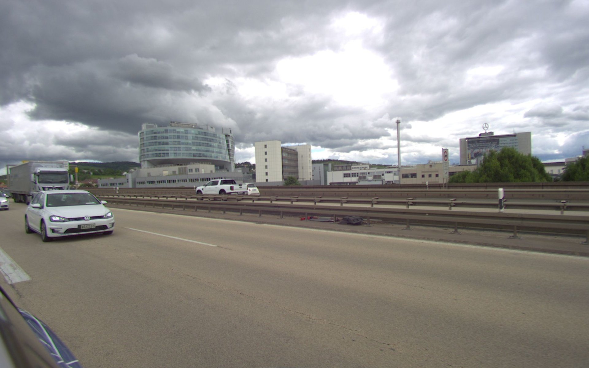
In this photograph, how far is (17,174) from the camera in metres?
32.5

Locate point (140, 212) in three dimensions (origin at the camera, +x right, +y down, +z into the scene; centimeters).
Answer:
(-896, 173, 1837)

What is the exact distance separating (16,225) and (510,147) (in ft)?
116

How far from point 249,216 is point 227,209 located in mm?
2765

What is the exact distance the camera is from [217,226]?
11.3 m

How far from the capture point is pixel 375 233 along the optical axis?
9.04 metres

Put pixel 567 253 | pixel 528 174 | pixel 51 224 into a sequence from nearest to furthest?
pixel 567 253 → pixel 51 224 → pixel 528 174

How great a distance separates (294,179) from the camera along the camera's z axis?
79766 millimetres

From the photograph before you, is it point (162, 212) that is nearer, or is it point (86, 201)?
point (86, 201)

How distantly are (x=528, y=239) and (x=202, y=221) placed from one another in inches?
433

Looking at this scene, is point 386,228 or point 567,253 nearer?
point 567,253

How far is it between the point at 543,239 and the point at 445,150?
16.5 m

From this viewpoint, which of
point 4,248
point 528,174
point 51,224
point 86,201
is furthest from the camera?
point 528,174

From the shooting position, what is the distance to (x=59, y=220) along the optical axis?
9611mm

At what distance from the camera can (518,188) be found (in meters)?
19.9

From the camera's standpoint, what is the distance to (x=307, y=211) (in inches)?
450

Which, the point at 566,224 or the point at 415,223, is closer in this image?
the point at 566,224

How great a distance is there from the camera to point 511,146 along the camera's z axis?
28662 millimetres

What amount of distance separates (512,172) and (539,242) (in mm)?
24609

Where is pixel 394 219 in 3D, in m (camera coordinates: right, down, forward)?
(3.49, 1.19, 10.25)

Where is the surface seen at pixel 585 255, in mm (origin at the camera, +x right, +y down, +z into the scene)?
(5675, 1360, 5871)

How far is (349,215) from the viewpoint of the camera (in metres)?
10.9

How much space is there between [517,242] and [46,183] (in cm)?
3435
